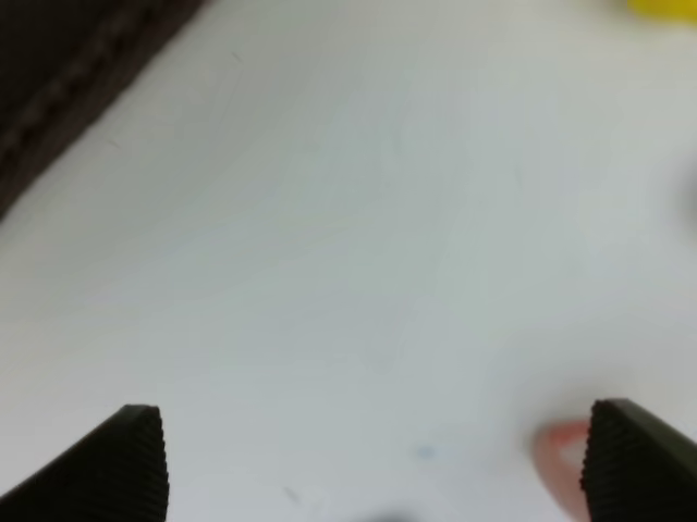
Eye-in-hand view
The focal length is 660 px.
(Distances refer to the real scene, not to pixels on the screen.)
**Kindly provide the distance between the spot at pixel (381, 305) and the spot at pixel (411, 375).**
It's about 0.038 meters.

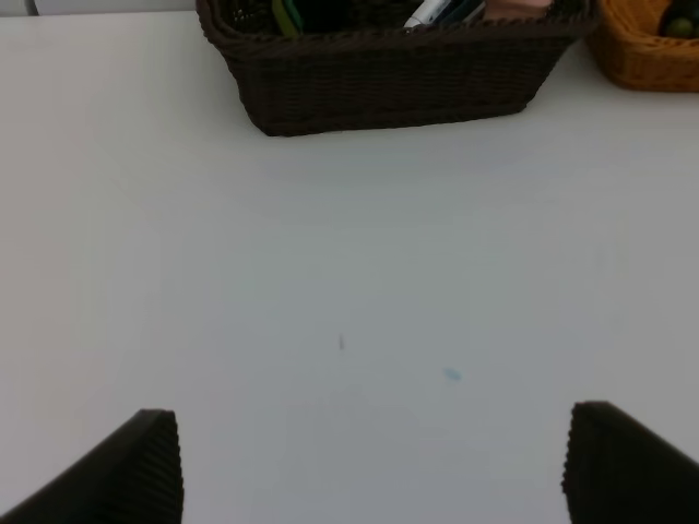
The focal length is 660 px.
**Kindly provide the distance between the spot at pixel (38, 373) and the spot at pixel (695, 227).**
It's about 0.474 meters.

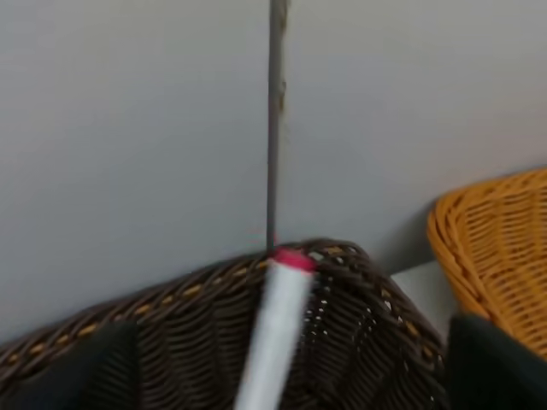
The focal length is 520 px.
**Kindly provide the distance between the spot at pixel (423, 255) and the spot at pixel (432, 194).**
It's about 0.073 meters.

